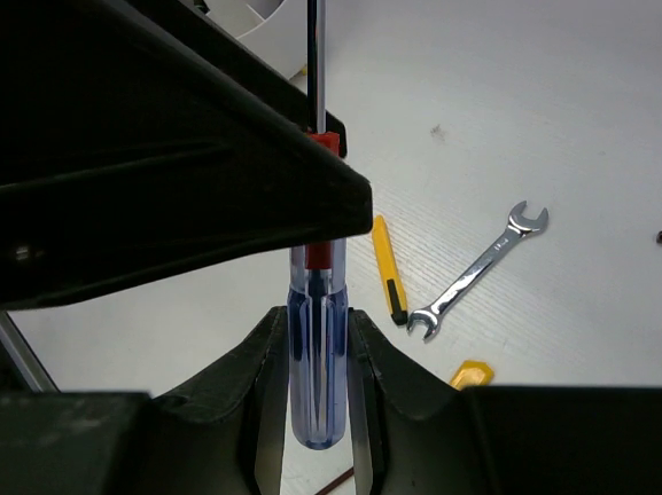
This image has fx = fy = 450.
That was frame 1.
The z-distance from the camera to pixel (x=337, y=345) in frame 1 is 13.5 centimetres.
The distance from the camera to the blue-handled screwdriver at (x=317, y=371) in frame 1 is 13.7 centimetres.
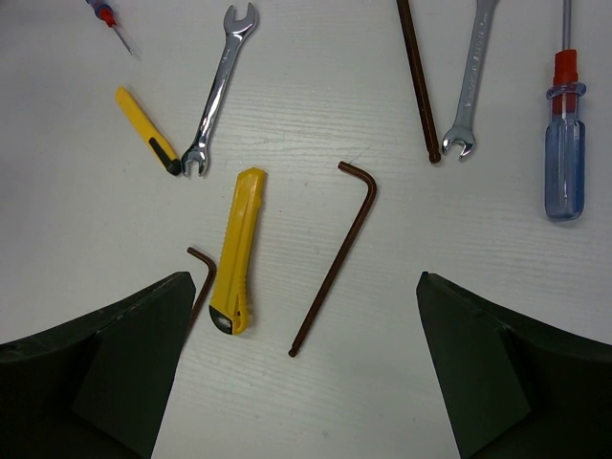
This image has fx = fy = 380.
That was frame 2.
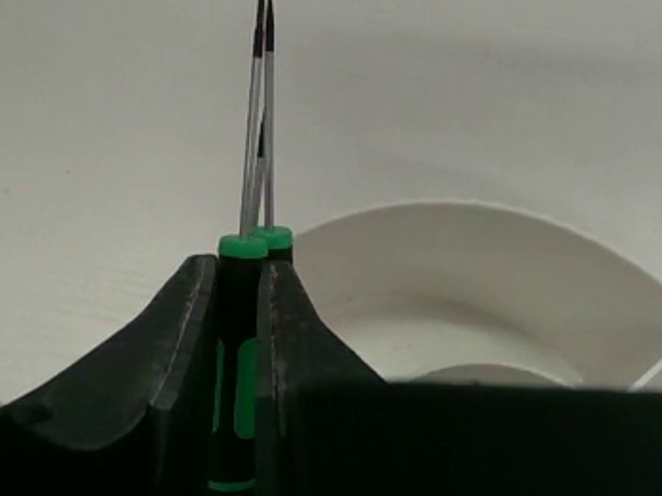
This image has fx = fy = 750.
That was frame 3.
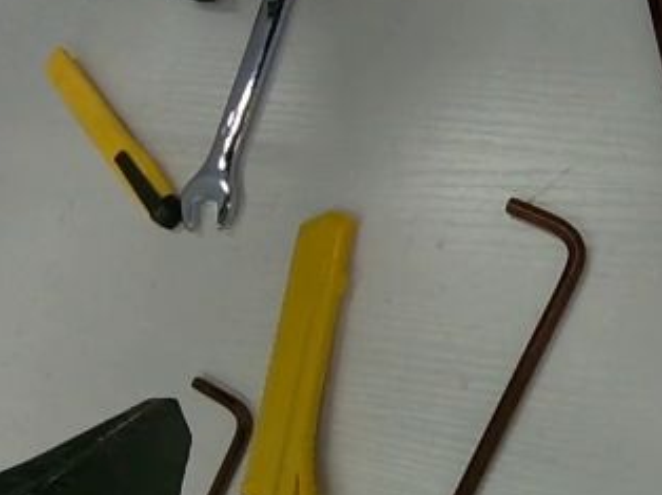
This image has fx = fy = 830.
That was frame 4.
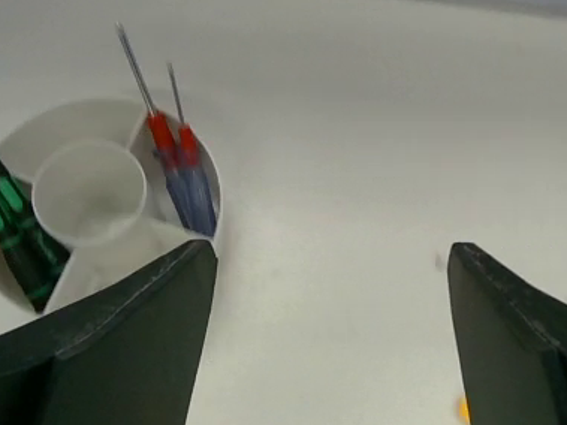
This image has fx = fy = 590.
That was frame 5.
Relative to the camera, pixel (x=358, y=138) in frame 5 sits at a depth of 49.4 centimetres.
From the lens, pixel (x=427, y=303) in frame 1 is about 37.3 centimetres away.
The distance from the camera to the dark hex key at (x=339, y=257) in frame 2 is 26.6 centimetres.
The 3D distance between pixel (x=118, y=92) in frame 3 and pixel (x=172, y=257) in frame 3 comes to 7.6 centimetres.
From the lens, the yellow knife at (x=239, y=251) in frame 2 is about 28.3 centimetres away.
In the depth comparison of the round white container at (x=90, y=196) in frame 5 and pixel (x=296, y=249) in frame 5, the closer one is the round white container at (x=90, y=196) in frame 5.
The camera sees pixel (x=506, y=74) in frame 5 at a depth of 52.4 centimetres.
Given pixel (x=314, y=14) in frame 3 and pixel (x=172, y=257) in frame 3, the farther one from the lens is pixel (x=314, y=14) in frame 3.
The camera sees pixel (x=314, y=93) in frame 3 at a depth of 29.9 centimetres.
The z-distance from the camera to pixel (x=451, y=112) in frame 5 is 50.7 centimetres.
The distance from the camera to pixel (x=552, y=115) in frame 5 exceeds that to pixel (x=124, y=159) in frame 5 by 15.7 centimetres.
